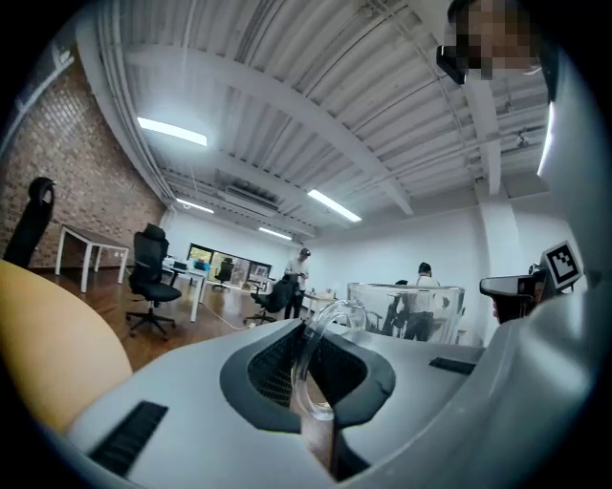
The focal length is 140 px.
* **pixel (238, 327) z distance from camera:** 2.04 m
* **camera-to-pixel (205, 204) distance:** 4.19 m
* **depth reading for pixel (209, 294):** 3.33 m
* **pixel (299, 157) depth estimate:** 2.17 m
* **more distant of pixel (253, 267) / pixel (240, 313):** pixel (253, 267)
